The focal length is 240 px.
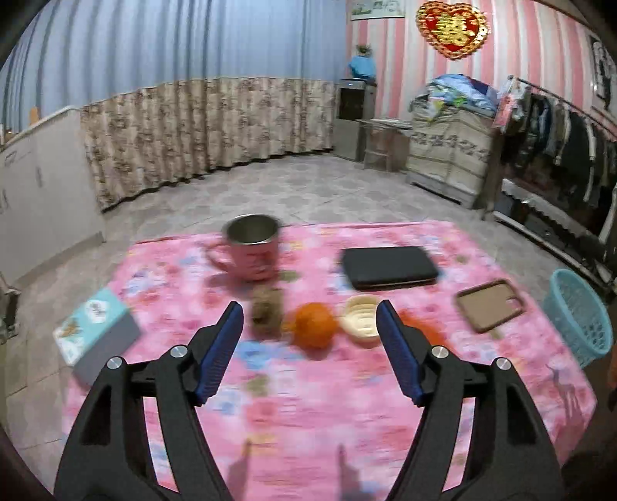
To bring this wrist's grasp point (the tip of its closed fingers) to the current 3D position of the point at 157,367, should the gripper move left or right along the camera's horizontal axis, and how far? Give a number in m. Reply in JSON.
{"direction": "left", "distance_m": 0.049}

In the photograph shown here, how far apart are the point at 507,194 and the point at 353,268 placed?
2.100 meters

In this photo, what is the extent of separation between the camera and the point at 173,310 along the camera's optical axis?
266mm

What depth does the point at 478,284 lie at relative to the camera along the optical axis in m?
0.319

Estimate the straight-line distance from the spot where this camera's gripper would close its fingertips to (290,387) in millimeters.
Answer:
125

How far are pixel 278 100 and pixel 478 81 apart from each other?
2162 millimetres

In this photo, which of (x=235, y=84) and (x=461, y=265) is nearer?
(x=461, y=265)

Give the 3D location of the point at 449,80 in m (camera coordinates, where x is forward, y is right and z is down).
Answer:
(1.478, 1.275, -1.486)

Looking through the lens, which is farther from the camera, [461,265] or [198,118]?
[198,118]

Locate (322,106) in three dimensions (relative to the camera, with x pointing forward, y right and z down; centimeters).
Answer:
(258.4, 18.0, -170.3)

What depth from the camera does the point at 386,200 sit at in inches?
69.62

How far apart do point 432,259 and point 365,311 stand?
18.3 centimetres

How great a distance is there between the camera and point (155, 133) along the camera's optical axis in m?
1.576

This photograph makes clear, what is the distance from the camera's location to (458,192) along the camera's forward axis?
181.6cm

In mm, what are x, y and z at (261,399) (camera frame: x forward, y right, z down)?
(187, -44, 144)

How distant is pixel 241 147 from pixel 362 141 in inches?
54.89

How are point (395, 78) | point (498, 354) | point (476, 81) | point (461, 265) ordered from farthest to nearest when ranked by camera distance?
point (395, 78)
point (476, 81)
point (461, 265)
point (498, 354)

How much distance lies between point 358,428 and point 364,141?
2.880m

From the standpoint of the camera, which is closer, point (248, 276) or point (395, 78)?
point (248, 276)

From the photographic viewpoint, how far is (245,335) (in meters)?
0.248

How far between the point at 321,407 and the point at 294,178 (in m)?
2.042

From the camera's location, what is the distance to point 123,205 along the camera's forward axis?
1.609 metres

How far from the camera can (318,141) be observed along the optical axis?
9.239 ft

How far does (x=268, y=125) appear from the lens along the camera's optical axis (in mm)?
2339

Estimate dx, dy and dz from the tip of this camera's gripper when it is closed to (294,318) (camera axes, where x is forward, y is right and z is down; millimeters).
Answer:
(104, -14, 39)

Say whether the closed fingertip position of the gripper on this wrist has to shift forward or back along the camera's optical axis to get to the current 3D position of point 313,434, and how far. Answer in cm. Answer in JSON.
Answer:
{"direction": "forward", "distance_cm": 2.9}

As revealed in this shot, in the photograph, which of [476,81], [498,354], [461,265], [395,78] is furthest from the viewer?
[395,78]
